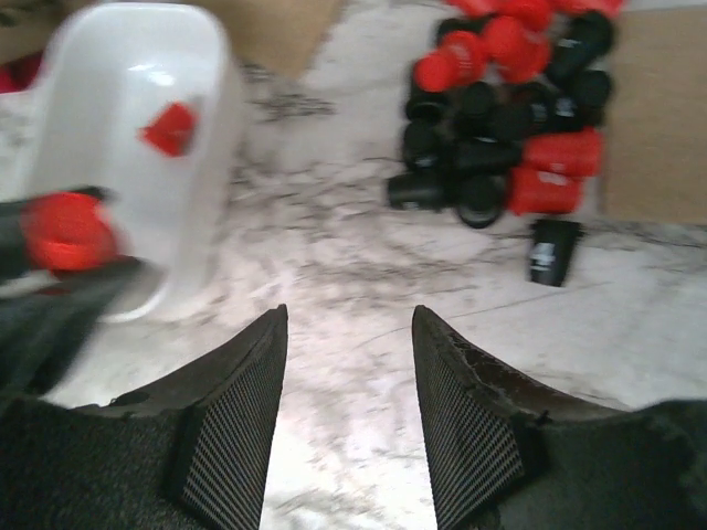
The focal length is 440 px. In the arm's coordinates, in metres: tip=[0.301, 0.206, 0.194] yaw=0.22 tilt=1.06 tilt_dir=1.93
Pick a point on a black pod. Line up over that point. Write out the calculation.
Black pod: at (588, 41)
Spot straight below the gripper: (408, 330)
Offset right in the image ≈ 0.129 m
Offset up in the image ≈ 0.188 m
Image right, in the arm's axes = (cos(yaw), sin(yaw)) = (cos(0.22), sin(0.22)) = (0.976, 0.218)
Image up, in the arm's axes = (-sin(yaw), cos(yaw)) = (-0.218, 0.976)
Move = offset right × image right + offset up × image up = 0.129 × (0.976, 0.218) + 0.188 × (-0.218, 0.976) = (0.085, 0.212) m
New position = tip + move = (0.301, 0.206) + (0.085, 0.212) = (0.386, 0.418) m
Length of the move = √(0.085² + 0.212²) = 0.228 m
Lined up before moving (within 0.02 m)? 0.228 ≥ 0.02, so no
